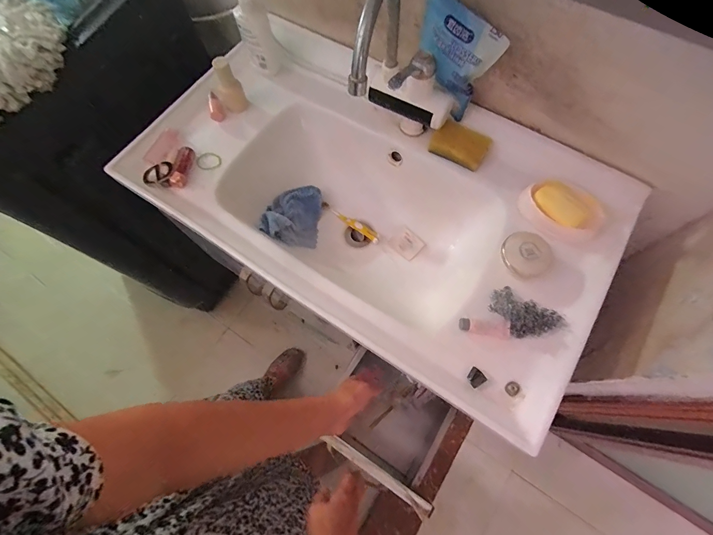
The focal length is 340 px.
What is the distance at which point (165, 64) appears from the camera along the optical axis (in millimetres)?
922

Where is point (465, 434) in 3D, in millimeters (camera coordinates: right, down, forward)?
(357, 549, 1118)

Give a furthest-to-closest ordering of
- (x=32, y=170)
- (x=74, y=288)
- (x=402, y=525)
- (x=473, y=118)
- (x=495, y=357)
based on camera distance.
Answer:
(x=74, y=288)
(x=402, y=525)
(x=32, y=170)
(x=473, y=118)
(x=495, y=357)

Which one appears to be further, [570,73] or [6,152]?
[6,152]

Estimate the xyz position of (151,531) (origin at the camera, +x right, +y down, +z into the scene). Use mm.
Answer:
(-214, 276, 357)

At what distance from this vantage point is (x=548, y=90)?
1.735 feet

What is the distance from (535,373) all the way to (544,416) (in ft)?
0.188

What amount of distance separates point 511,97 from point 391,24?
0.229 metres

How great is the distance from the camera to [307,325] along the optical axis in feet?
4.405

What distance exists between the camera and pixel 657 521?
1216mm

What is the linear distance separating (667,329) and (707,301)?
0.059 meters

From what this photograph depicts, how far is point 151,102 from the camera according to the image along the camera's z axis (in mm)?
906

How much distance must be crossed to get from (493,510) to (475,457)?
0.161 m

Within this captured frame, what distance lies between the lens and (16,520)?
19.4 cm

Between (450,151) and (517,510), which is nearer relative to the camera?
(450,151)

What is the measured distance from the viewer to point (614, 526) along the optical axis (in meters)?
1.256

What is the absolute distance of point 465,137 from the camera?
1.924ft

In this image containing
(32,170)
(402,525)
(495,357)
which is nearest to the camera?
(495,357)

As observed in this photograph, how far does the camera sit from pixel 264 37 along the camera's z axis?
64.6cm

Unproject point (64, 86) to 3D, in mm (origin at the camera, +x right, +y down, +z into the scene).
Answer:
(-531, -329, 620)

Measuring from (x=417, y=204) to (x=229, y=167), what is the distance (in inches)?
14.30

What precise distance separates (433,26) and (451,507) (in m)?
1.281

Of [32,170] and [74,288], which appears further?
[74,288]
